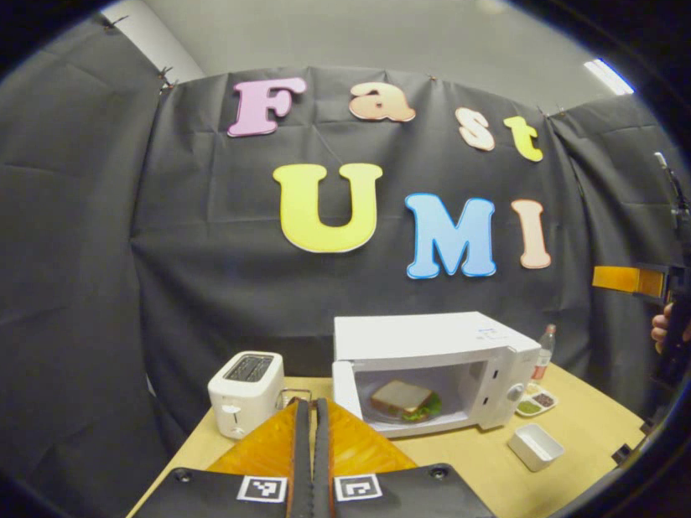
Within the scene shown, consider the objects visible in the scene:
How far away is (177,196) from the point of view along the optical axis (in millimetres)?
741

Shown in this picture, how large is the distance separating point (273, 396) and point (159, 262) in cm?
60.0

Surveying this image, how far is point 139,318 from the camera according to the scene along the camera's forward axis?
0.669 meters

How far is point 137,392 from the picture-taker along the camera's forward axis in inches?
22.32

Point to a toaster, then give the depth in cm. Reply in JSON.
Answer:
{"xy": [246, 391], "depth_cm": 43.1}

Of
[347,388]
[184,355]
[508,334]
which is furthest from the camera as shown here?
[184,355]

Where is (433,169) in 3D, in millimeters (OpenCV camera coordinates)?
(326, -366, 885)

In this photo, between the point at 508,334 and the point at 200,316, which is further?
the point at 200,316

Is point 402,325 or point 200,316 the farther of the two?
point 200,316

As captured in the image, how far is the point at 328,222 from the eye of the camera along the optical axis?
2.775 feet

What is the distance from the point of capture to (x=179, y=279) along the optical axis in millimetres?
730

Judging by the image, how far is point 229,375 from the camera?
1.595 feet

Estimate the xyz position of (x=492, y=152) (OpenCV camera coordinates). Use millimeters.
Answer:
(614, -497, 896)

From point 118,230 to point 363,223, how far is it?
783 millimetres

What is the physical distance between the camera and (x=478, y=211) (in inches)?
34.78

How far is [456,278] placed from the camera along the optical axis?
2.903ft

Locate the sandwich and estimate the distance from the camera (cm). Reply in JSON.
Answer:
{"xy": [402, 397], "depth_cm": 55.9}

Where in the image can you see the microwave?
(433, 368)

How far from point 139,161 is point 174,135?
172mm

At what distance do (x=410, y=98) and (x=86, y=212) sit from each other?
4.019 feet
